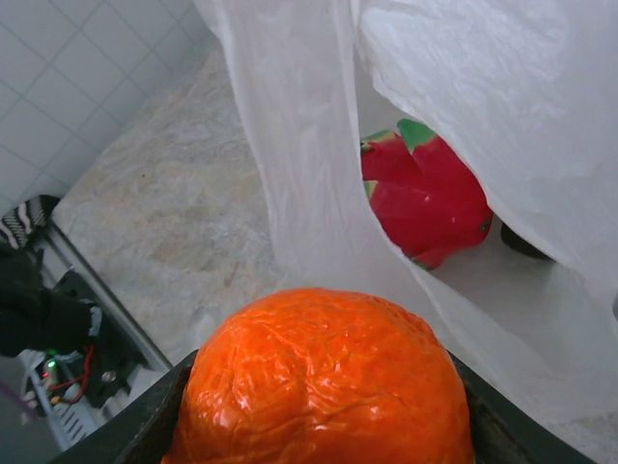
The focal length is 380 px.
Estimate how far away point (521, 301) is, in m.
0.278
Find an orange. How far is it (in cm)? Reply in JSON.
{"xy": [316, 376], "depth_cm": 6.8}
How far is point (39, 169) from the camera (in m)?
0.617
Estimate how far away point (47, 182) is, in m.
0.633
